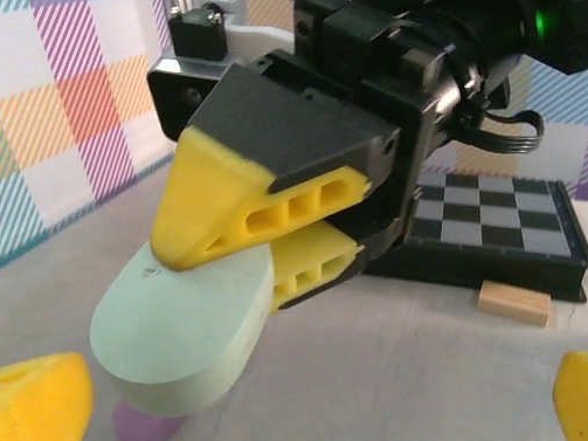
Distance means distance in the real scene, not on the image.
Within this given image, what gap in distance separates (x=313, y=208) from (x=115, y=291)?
2.35 inches

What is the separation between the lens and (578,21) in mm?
177

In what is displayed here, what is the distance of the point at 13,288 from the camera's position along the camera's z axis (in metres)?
0.505

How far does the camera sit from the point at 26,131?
0.577 metres

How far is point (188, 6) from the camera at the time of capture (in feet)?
2.476

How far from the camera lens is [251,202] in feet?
0.405

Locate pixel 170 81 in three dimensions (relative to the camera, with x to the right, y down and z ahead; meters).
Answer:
(-0.054, -0.061, 0.200)

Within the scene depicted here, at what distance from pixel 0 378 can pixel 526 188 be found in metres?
0.558

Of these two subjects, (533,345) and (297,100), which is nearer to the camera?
(297,100)

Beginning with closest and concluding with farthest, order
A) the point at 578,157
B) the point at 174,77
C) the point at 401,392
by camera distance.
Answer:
1. the point at 174,77
2. the point at 401,392
3. the point at 578,157

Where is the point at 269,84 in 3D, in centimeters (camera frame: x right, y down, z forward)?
(-0.8, -4.3, 14.6)

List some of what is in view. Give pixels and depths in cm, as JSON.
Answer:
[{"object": "charging case", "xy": [185, 322], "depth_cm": 11.8}]

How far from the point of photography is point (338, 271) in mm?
173

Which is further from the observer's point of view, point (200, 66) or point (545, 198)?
point (545, 198)

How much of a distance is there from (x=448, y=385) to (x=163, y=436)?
0.214 metres

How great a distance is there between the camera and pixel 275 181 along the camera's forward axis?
0.398 feet

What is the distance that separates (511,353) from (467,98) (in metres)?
0.273

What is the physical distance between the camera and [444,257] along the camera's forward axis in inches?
17.39
